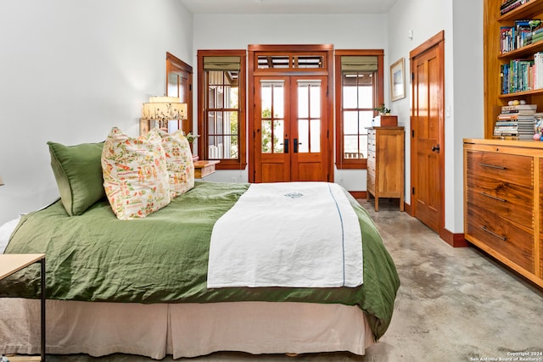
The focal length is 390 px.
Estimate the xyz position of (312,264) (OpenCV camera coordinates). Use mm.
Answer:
(181, 366, 1733)

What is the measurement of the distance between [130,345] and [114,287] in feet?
1.06

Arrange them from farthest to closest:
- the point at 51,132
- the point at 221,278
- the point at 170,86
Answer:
the point at 170,86 > the point at 51,132 > the point at 221,278

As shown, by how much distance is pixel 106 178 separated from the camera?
2094 mm

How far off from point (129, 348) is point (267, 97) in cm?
512

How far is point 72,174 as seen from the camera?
79.3 inches

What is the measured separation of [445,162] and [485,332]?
7.16ft

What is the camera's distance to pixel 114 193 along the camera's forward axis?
2051 millimetres

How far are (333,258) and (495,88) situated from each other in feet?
9.38

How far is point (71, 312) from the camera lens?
187cm

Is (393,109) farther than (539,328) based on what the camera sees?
Yes

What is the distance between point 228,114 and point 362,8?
266 centimetres

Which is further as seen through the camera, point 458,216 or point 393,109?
point 393,109

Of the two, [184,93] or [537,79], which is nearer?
[537,79]

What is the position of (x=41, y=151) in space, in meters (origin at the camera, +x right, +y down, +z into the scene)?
(-1.46, -0.19, 2.49)

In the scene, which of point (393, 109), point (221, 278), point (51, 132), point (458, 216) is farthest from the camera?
point (393, 109)

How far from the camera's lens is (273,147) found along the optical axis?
649 cm

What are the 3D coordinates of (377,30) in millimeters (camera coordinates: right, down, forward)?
(1712, -2414, 6324)

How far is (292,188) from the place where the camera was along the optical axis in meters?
3.03

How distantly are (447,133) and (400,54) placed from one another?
218 cm

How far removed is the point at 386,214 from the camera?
534 cm

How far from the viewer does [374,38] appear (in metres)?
6.33

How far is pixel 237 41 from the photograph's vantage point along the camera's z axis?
20.8ft
